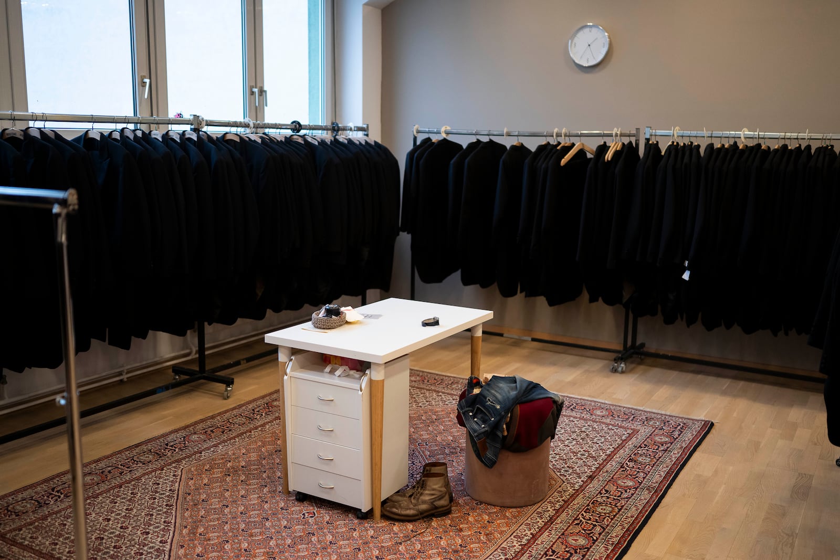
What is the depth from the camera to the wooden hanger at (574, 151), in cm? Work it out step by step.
Edge pixels: (559, 163), (594, 150)
Physical size parallel to the image plane ≈ 24.7 cm
Size in pixels = √((594 - 559)² + (163 - 150)²) = 37 px
Focal length ≈ 730 px
Depth = focal length · physical size / size in pixels = 730 · 24.7 / 37 = 487.3 cm
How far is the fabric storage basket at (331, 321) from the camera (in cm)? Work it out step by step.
Edge pixels: (311, 320), (346, 321)
Physical size parallel to the image plane ≈ 14.3 cm
Size in pixels = √((346 - 311)² + (321 - 320)²) = 35 px
Depth = focal length · physical size / size in pixels = 730 · 14.3 / 35 = 298.3 cm
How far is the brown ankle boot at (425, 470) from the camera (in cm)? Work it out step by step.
Edge pixels: (386, 500), (452, 500)
Physical size parallel to the image plane ≈ 27.2 cm
Size in pixels = 452 - 386 = 66 px
Depth = focal length · physical size / size in pixels = 730 · 27.2 / 66 = 300.8 cm
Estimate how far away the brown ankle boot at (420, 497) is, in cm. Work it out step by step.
Edge pixels: (382, 506), (450, 493)
Physical size parallel to the image plane ≈ 27.2 cm
Size in pixels = √((450 - 382)² + (506 - 493)²) = 69 px
Depth = focal length · physical size / size in pixels = 730 · 27.2 / 69 = 287.8 cm
